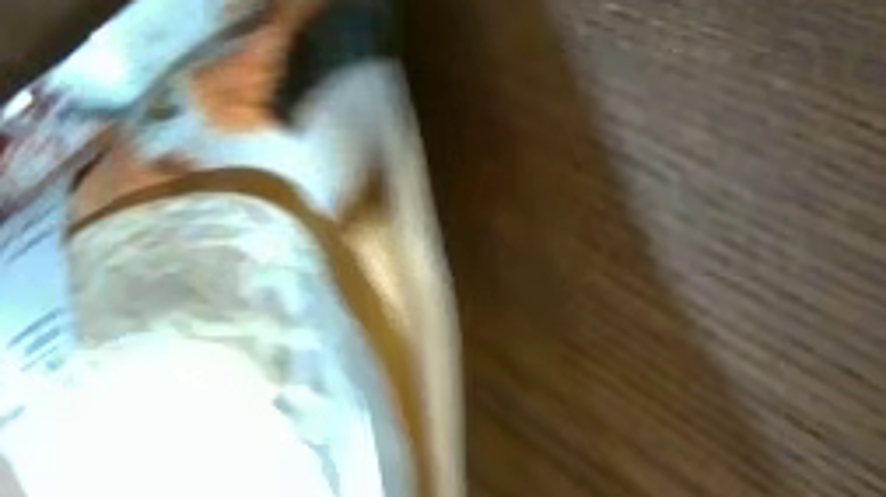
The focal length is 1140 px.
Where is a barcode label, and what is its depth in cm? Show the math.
Position in the image: (26, 337)
Opposite edges: (24, 211), (24, 407)
Size in pixels = 407 - 211 = 196 px
Real size ≈ 3.6 cm
Depth = focal length * real size / size in pixels = 1140 * 3.6 / 196 = 20.9 cm
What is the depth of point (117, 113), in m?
0.190
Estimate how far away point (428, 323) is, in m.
0.156
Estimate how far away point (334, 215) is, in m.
0.157
